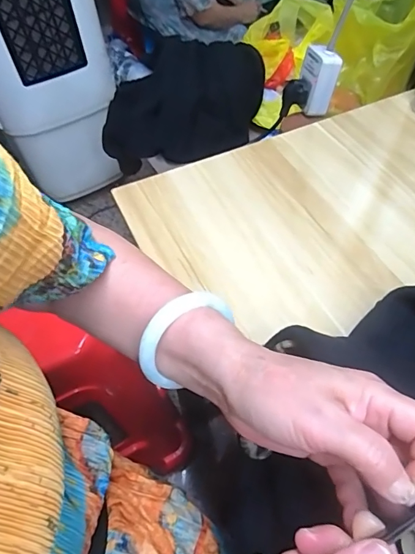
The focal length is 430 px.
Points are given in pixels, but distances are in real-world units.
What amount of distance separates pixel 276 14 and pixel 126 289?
83.9cm

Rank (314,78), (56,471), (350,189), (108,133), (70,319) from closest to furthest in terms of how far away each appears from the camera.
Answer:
(56,471) → (70,319) → (350,189) → (314,78) → (108,133)

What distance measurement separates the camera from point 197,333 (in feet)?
0.84

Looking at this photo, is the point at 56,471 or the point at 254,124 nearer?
the point at 56,471

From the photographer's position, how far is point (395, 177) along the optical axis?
0.54 meters

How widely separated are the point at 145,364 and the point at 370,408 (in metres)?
0.14

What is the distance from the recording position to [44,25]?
1.09 meters

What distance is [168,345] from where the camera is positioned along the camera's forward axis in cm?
27.2

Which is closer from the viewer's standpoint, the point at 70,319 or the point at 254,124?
the point at 70,319

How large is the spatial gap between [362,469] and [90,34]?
1.33 m

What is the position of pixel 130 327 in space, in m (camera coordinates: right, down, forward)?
(-0.052, 0.034, 0.294)

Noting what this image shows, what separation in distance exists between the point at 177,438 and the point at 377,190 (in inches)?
29.00

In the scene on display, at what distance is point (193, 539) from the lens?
43.5cm

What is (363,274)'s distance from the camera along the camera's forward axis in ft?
1.49

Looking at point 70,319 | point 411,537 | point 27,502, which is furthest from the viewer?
point 70,319

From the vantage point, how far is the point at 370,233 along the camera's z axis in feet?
1.59

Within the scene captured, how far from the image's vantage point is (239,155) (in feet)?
1.93

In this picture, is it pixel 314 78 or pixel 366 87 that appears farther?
pixel 366 87

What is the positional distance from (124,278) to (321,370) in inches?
5.97

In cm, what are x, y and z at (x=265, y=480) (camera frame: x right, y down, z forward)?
(13.6, 47.7, 99.7)

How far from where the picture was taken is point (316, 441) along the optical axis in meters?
0.20

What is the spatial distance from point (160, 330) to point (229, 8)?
1.62 metres

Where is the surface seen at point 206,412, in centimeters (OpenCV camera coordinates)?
(-0.1, 33.8, 107.0)
